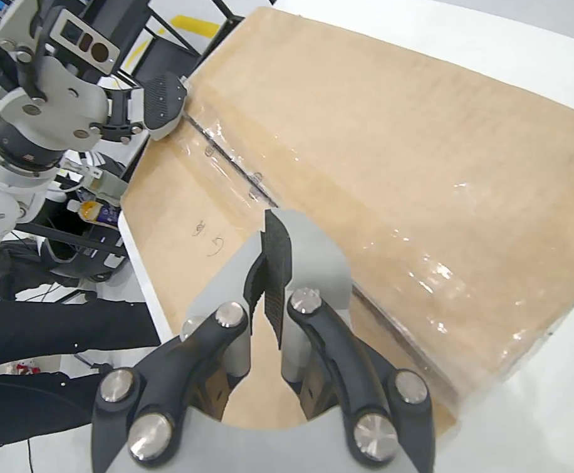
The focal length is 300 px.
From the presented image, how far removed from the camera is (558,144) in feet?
0.410

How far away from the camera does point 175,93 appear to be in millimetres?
248

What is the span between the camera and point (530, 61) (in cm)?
28.1

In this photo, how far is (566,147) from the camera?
12.3 cm

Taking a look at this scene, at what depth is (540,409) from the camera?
9.01 inches

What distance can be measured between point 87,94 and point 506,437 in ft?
1.407

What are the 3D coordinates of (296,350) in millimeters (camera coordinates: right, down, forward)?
(2, 32, 86)

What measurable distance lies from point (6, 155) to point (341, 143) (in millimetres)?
280

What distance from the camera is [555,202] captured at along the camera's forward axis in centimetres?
12.0

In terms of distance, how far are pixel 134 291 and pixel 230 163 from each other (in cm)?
136.6

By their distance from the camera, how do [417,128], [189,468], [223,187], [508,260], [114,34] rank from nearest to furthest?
[189,468] → [508,260] → [417,128] → [223,187] → [114,34]

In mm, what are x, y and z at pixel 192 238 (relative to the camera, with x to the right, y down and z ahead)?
(-73, 4, 225)

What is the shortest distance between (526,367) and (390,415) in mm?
249

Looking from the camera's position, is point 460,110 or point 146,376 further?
point 460,110

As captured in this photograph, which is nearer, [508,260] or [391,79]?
[508,260]

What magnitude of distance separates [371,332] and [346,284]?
2.68 inches

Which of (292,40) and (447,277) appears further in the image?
(292,40)

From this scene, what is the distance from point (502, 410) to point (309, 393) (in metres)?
0.240

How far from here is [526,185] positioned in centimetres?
12.7

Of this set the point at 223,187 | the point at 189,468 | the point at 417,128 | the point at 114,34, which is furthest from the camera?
the point at 114,34

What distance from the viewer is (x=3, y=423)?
587 mm

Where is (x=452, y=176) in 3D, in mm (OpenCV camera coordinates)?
(77, -27, 143)

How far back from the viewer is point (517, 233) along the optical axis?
124mm
